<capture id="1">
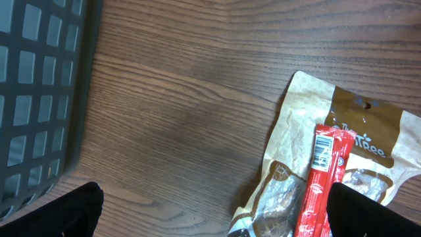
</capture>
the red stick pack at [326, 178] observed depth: 199mm
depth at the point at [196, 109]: 255mm
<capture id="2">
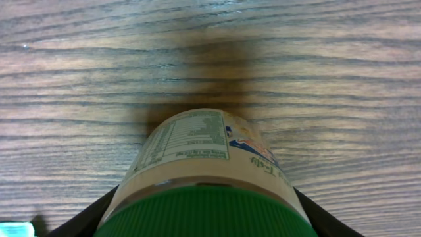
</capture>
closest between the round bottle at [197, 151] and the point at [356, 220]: The round bottle at [197, 151]
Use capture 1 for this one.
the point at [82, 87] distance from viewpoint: 258mm
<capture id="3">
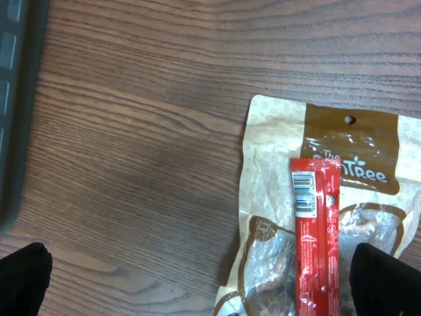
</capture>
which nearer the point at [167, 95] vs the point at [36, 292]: The point at [36, 292]
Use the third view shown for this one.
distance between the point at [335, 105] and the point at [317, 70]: 31mm
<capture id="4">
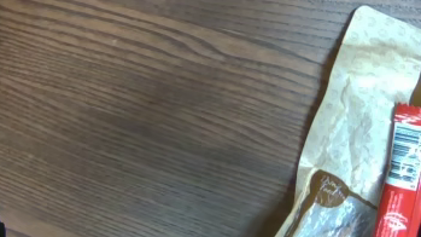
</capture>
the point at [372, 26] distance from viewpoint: 228mm
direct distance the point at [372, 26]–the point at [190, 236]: 176mm
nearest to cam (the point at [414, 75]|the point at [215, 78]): The point at [414, 75]
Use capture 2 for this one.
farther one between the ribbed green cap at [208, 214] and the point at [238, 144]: The point at [238, 144]
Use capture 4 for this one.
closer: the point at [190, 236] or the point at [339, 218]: The point at [339, 218]
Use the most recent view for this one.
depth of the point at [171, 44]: 251mm
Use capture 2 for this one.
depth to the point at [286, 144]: 115mm
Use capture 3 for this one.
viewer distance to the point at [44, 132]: 268mm
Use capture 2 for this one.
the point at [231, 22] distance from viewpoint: 94mm
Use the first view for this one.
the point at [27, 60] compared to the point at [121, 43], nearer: The point at [27, 60]
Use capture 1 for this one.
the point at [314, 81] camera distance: 228mm
